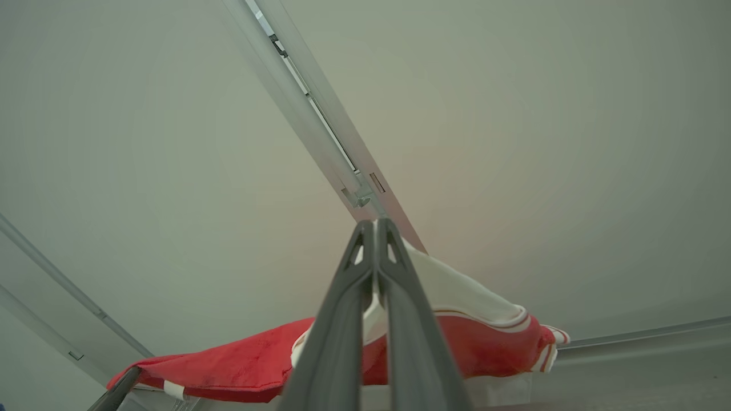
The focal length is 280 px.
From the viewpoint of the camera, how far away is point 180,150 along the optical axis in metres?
0.39

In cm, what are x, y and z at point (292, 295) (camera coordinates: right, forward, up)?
(-12.2, 48.1, -15.7)

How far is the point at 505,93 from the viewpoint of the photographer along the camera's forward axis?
0.863 ft

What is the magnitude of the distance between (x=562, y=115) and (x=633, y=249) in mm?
184

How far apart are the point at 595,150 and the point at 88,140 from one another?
705mm

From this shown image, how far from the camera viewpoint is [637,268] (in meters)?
0.32

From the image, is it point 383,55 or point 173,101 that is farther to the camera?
point 173,101

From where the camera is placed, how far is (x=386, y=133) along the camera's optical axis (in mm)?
312

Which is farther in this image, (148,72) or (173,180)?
(173,180)

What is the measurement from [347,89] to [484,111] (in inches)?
5.60

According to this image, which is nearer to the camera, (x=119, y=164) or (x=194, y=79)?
(x=194, y=79)

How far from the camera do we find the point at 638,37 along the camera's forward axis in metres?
0.22

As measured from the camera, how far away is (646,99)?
9.30 inches

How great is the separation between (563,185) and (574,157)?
3.1 cm

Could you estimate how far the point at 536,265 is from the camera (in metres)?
0.34

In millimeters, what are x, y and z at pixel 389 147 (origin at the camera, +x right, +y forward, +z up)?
(29, 320, 64)

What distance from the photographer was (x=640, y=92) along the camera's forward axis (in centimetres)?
23.5

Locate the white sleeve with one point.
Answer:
(451, 291)
